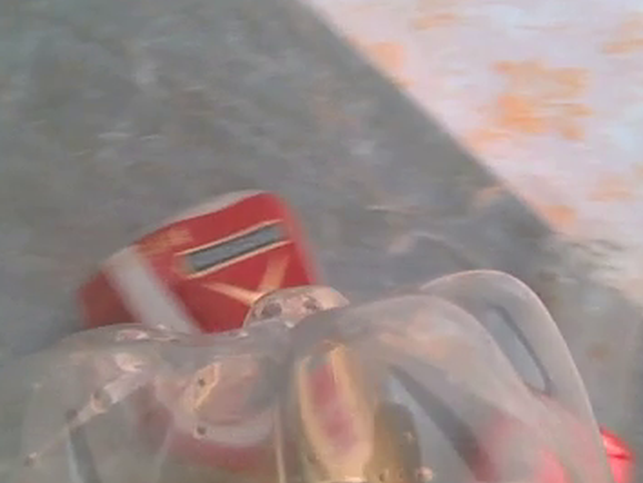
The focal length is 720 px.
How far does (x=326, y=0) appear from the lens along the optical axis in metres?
0.372

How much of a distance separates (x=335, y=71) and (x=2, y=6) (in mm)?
154

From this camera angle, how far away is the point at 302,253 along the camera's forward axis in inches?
8.78

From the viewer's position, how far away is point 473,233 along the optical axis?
1.228 ft

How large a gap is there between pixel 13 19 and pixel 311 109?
0.434 ft

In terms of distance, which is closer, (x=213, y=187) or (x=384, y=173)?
(x=213, y=187)

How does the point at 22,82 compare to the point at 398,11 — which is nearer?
the point at 22,82

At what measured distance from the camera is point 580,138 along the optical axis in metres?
0.389

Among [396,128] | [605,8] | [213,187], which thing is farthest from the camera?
[396,128]

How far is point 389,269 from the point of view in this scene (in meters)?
0.331

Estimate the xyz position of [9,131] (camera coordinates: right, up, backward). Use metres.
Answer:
(-0.110, 0.039, -0.254)

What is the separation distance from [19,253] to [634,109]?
296 millimetres

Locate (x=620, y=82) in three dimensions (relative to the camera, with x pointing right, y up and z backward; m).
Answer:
(0.146, 0.077, -0.360)

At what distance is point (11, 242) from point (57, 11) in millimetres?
100

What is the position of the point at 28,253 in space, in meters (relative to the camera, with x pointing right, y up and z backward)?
(-0.100, -0.004, -0.242)

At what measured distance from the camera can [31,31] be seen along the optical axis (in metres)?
0.274

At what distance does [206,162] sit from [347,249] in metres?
0.074

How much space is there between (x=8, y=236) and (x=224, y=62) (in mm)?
129

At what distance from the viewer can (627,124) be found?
0.373 meters

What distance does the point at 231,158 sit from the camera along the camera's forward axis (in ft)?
0.999

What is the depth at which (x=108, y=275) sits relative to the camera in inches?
7.99

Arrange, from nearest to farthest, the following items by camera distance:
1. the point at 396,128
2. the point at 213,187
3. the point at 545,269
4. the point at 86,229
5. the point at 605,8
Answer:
the point at 86,229, the point at 213,187, the point at 605,8, the point at 396,128, the point at 545,269

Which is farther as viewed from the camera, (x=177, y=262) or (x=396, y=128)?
(x=396, y=128)
